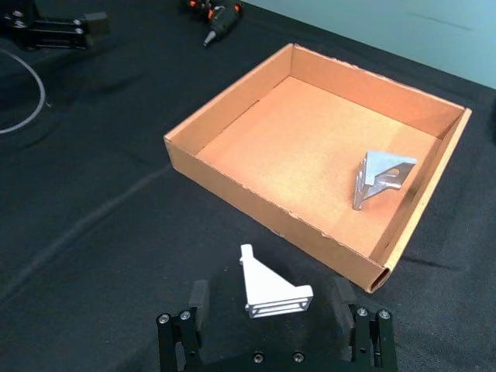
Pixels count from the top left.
Not the length, the width: how wide is the box?
(A) 7.9 in
(B) 13.6 in
(C) 23.3 in
(D) 4.6 in
=> (A)
Find the distance between the box and the camera.
(A) 6.1 in
(B) 12.1 in
=> (B)
